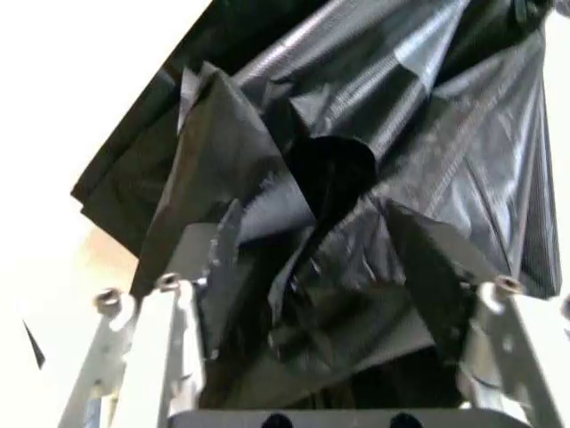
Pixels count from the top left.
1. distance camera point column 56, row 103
about 29.9 cm
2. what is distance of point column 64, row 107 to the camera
about 29.8 cm
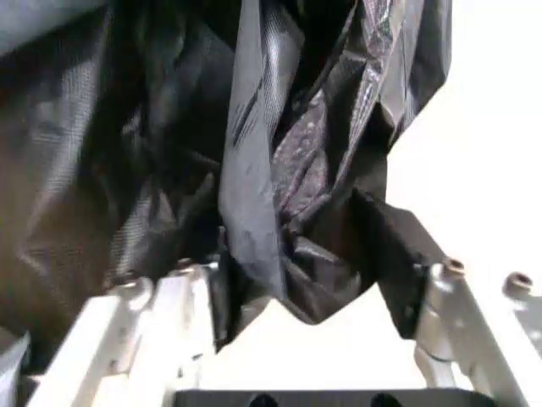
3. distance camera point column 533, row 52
about 23.0 cm
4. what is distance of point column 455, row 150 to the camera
about 24.7 cm
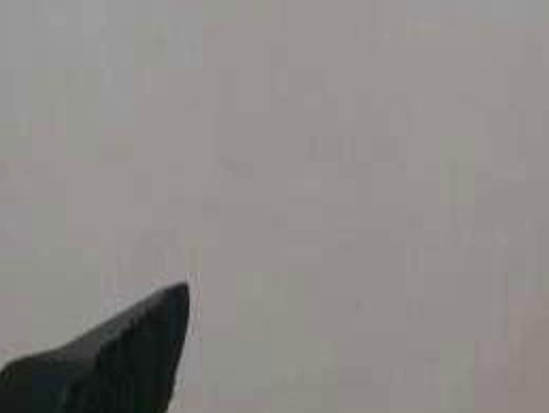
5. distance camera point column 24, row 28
about 48.2 cm
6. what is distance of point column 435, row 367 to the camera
about 42.9 cm
